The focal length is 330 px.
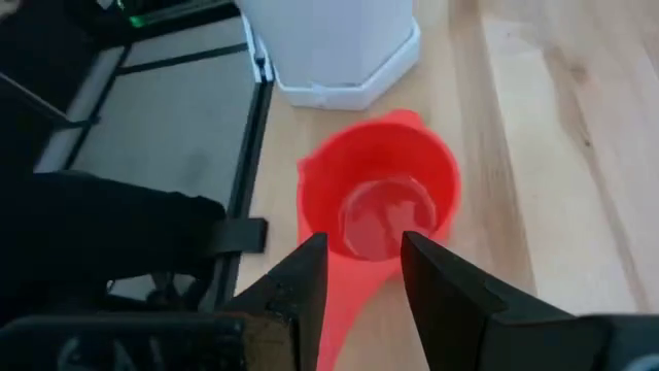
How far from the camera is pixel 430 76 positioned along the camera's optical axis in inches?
10.25

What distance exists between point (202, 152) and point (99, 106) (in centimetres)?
94.2

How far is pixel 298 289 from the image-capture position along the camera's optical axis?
0.220ft

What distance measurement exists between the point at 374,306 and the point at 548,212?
0.115 m

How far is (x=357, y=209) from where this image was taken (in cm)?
22.1

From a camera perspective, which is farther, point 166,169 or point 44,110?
point 44,110

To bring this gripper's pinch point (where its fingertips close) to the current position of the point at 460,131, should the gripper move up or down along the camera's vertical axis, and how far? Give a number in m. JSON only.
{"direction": "up", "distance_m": 0.058}

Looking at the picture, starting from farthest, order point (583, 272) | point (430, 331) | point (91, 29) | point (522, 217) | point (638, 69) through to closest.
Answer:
point (91, 29) → point (638, 69) → point (522, 217) → point (583, 272) → point (430, 331)

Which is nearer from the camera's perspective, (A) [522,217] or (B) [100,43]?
(A) [522,217]

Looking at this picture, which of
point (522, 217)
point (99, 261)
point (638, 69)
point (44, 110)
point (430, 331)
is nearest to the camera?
point (430, 331)

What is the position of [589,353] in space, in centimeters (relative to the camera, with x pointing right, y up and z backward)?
(2.9, -1.9, -3.8)

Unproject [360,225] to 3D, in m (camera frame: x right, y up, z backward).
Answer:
(0.019, -0.024, -0.216)

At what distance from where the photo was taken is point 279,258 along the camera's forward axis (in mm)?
227

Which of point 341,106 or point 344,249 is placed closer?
point 344,249

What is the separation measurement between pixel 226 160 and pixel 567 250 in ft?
4.371

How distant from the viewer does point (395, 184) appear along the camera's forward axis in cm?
22.2

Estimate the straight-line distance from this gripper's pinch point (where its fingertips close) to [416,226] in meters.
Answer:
0.106

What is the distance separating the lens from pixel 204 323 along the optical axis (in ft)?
0.113

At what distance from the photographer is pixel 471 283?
69 mm

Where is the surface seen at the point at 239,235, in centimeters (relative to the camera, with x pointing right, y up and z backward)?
(-6.5, -3.3, -23.5)

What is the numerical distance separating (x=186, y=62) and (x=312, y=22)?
1.929m

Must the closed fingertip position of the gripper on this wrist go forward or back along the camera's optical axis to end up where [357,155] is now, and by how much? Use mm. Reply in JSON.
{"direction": "forward", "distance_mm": 95}

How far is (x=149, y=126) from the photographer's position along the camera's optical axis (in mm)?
1672

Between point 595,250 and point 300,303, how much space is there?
186 mm

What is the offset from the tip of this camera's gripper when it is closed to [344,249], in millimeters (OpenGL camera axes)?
(-3, -20, -99)

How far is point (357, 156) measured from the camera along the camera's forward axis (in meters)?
0.205

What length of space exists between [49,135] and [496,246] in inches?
94.90
